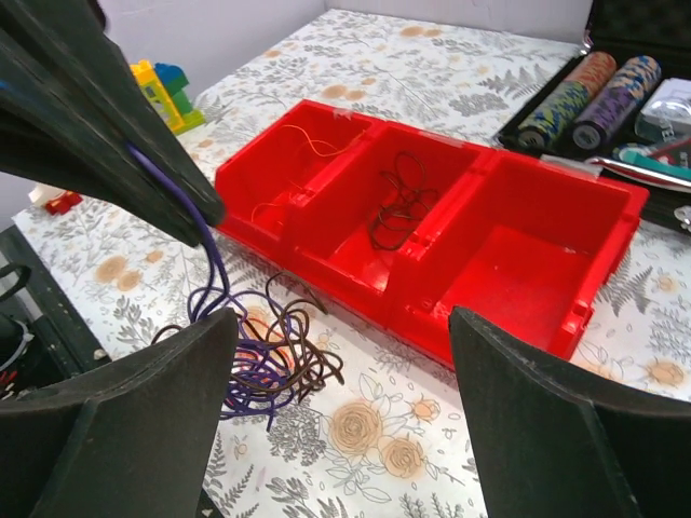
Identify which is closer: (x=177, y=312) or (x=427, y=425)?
(x=427, y=425)

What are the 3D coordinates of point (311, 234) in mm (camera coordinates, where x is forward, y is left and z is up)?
(395, 32, 27)

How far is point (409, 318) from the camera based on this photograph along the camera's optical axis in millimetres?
322

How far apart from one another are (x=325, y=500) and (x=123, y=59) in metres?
0.294

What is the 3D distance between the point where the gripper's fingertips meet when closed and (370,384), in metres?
0.209

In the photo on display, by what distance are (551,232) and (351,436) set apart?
248 millimetres

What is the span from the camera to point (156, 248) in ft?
1.662

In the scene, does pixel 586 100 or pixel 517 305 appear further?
pixel 586 100

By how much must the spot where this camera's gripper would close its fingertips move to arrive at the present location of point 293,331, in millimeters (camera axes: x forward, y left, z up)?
(237, 47, -43)

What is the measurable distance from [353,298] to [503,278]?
0.442ft

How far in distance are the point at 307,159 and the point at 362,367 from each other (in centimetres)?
27.0

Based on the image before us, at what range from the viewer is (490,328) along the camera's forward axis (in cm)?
11.8

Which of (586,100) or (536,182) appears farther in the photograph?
(586,100)

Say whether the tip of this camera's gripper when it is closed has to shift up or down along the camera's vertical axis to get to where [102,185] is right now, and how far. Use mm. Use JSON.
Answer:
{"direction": "up", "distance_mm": 40}

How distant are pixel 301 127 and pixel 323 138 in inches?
1.08

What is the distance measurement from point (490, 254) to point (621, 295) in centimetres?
10.9

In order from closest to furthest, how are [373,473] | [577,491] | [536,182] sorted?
[577,491], [373,473], [536,182]

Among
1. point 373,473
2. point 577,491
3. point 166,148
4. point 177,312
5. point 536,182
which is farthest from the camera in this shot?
point 177,312

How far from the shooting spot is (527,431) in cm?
8.7

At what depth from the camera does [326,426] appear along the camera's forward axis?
0.328 metres

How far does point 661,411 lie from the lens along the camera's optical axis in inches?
2.34

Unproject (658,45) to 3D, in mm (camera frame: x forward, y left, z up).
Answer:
(471, -350, 244)

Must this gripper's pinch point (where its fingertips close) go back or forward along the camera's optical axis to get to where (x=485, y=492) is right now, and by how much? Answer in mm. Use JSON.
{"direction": "back", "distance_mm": 36}

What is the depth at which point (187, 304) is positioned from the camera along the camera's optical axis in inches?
17.24

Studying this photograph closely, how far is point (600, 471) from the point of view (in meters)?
0.062

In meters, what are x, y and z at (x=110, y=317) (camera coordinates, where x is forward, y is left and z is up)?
(0.451, 0.252, -0.058)

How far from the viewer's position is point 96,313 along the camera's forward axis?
1.506ft
